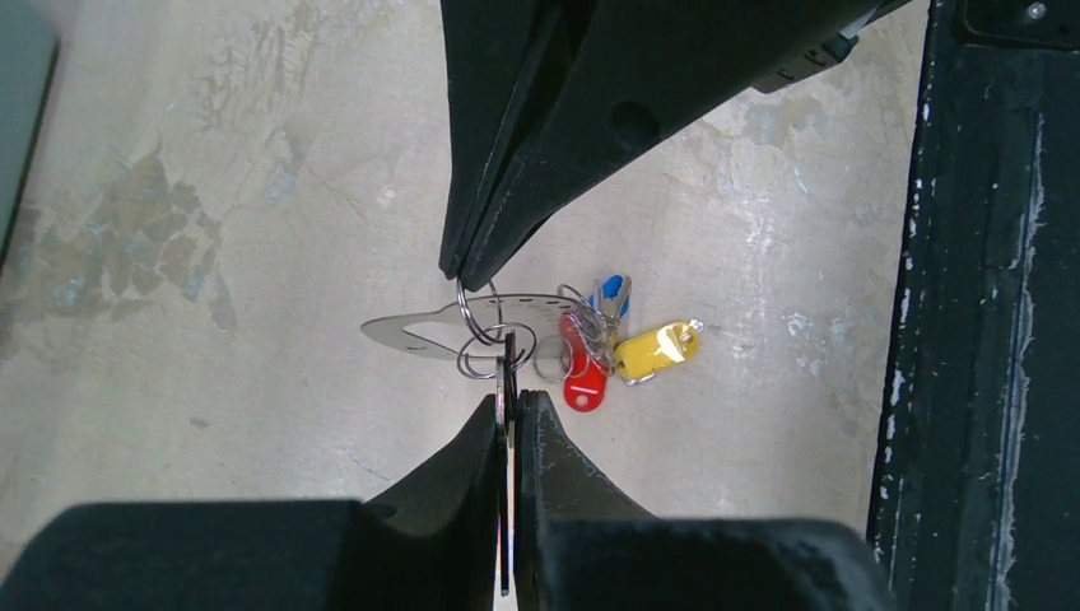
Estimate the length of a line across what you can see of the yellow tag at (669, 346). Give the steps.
Physical size ≈ 4.8 cm
Edges: (617, 366), (698, 336)
Size in the image = √((698 − 617)² + (366 − 336)²) = 86 px
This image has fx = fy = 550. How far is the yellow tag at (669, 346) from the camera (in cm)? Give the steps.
Depth = focal length × physical size ÷ size in the image = 550 × 4.8 ÷ 86 = 30.7 cm
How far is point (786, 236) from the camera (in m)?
0.31
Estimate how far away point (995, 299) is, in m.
0.30
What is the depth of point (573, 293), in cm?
30.5
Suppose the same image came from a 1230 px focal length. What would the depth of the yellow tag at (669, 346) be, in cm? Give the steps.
Depth = focal length × physical size ÷ size in the image = 1230 × 4.8 ÷ 86 = 68.7 cm
